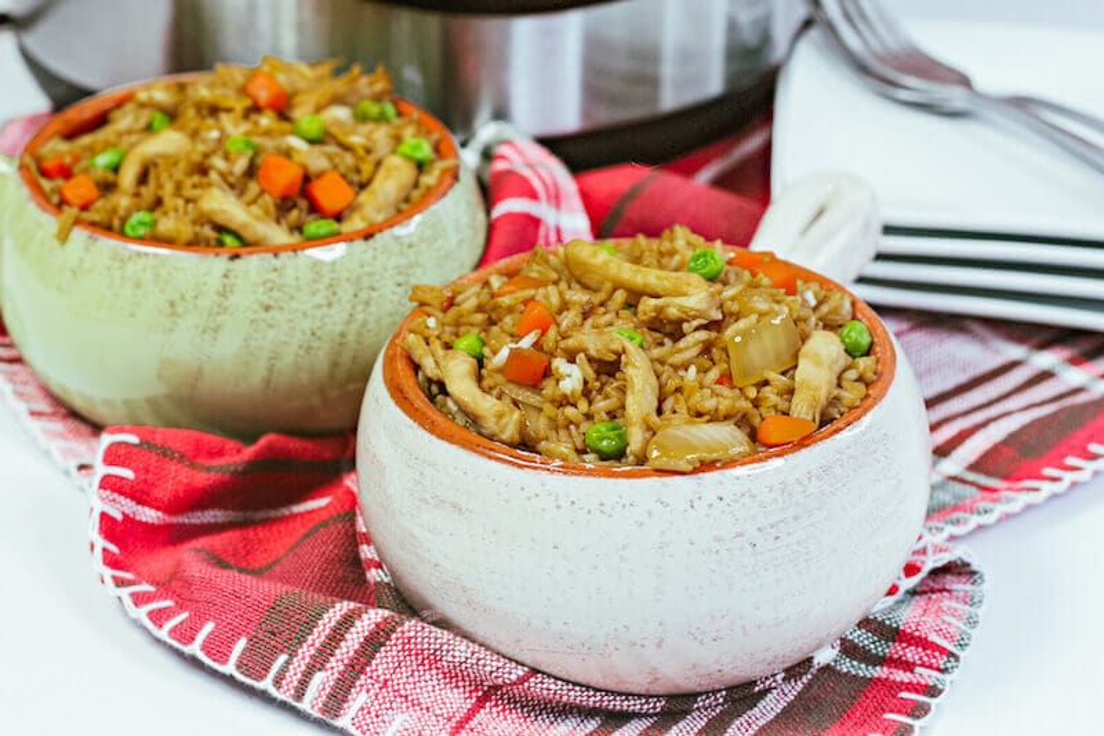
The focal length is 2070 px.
Of the two objects, the bowl rim at (529, 459) and the diced carrot at (767, 268), the larger is the bowl rim.
The physical length of the chicken strip at (627, 274) comes to roughly 35 millimeters.
At its longest, the onion piece at (697, 445) measures roughly 23 millimeters.
From where the picture was taken, the white ceramic bowl at (647, 537) is about 447 millimeters away.
The maximum extent of the fried rice at (636, 355) is roughly 110 millimeters.
The camera sees the diced carrot at (767, 268) at a depth of 519 millimeters.
